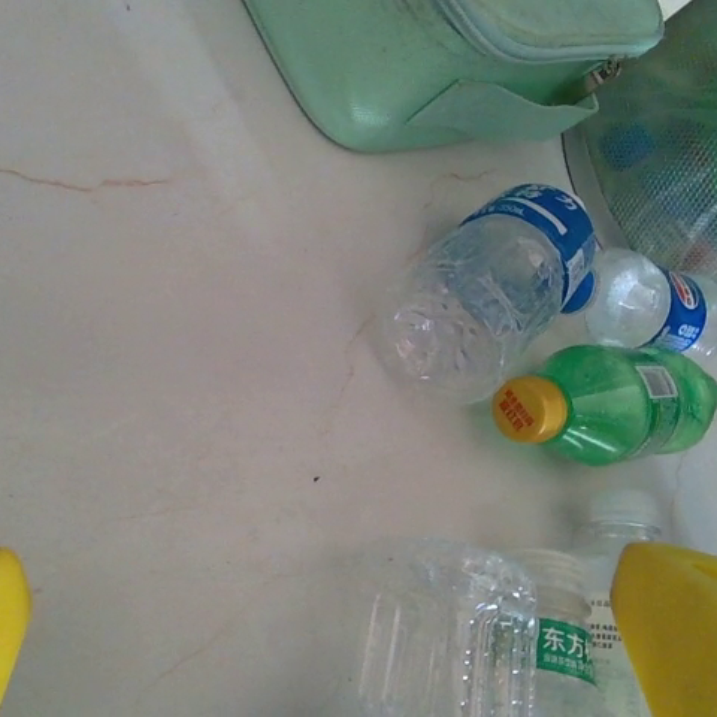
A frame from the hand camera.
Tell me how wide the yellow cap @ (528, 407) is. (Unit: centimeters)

3.2cm.

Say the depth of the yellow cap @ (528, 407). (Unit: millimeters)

257mm.

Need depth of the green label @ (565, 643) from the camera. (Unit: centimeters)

22.0cm.

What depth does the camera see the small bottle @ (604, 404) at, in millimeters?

269mm.

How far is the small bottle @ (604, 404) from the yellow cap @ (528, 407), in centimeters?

4.2cm.

